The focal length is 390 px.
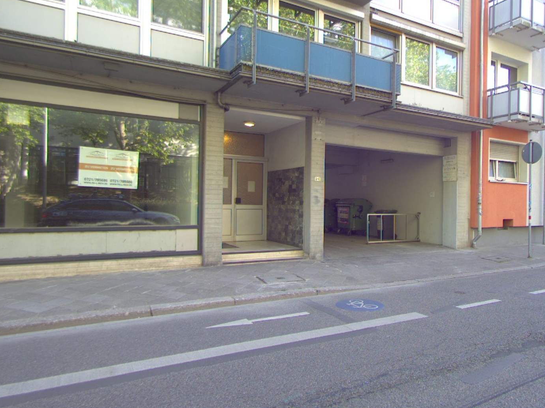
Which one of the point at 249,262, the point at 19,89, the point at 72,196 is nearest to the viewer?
the point at 19,89

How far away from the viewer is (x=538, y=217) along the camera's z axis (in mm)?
13246

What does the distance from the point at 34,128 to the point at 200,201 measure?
731 cm

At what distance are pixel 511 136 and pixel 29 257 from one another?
543 inches

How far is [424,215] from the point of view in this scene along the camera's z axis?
1292 cm

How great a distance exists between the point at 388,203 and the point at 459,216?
3185mm

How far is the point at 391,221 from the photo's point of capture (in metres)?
12.8

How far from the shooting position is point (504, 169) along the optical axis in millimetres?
13403

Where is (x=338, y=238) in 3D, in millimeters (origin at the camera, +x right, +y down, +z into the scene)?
(2202, 1108, 12855)

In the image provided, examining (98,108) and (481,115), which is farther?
(481,115)

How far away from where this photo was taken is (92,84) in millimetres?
7525

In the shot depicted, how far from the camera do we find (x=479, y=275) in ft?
26.0

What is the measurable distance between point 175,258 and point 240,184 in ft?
11.9

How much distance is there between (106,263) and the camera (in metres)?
7.64

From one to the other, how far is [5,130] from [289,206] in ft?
26.5

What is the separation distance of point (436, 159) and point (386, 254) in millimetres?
4420

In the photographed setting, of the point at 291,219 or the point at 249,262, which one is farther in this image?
the point at 291,219

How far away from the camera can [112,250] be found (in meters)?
7.68

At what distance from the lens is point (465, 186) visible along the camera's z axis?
464 inches

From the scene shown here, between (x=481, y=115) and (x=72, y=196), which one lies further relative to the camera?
(x=72, y=196)

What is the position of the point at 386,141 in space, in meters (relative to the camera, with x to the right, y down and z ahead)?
(3.33, -1.76, 11.08)

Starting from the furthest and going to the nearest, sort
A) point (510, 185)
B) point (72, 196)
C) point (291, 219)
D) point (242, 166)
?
point (72, 196), point (510, 185), point (242, 166), point (291, 219)

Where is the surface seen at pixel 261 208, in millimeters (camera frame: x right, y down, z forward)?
(-318, 141, 11601)
